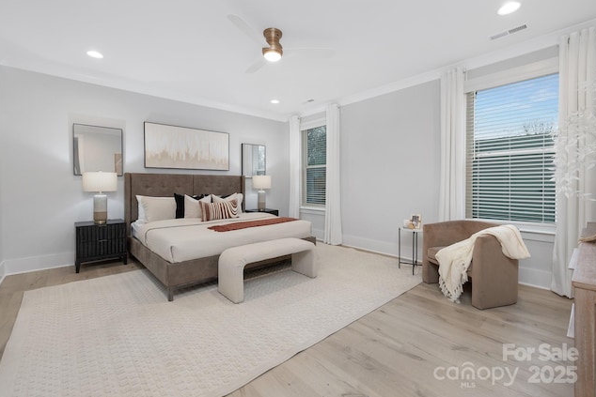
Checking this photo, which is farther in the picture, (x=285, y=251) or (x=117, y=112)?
(x=117, y=112)

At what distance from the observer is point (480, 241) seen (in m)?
2.55

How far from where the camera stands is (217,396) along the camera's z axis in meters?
1.52

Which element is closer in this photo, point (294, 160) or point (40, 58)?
point (40, 58)

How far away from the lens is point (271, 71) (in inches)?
153

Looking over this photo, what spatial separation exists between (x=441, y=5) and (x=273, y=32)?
1.59 meters

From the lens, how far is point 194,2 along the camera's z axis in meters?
2.40

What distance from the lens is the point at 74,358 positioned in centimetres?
185

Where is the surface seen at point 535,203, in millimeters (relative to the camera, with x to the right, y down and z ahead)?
(2847, 56, 3208)

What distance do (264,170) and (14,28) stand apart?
4098mm

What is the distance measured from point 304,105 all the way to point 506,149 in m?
3.58

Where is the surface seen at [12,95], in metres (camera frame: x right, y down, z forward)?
(-3.69, -1.34, 3.49)

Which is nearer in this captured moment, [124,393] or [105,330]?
[124,393]

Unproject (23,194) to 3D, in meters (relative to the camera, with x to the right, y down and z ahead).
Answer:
(-3.66, -0.05, 3.60)

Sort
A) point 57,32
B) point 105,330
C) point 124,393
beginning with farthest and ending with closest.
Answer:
point 57,32, point 105,330, point 124,393

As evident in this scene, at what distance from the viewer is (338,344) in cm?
203

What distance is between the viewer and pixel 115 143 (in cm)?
422

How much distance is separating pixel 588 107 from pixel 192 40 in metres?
4.14

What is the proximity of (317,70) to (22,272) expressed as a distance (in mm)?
4855

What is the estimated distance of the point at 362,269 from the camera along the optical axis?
3.77 m

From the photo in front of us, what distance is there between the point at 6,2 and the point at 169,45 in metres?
1.32

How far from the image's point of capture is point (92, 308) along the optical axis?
8.55 feet

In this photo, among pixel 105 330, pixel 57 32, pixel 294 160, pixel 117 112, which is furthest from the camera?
pixel 294 160
